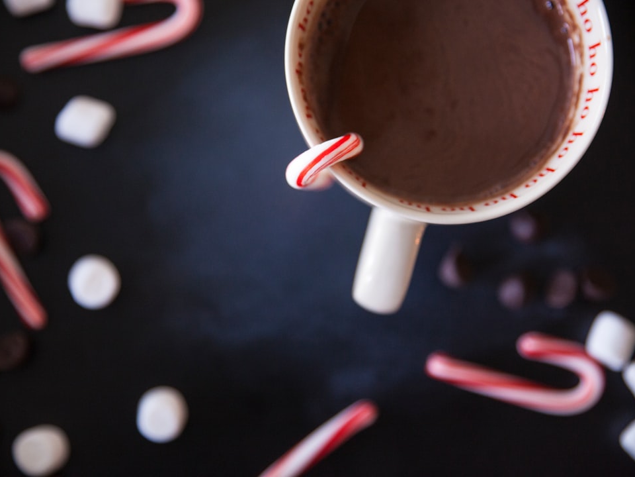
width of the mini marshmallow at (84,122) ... 2 cm
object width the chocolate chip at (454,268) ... 1 cm
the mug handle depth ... 28 cm
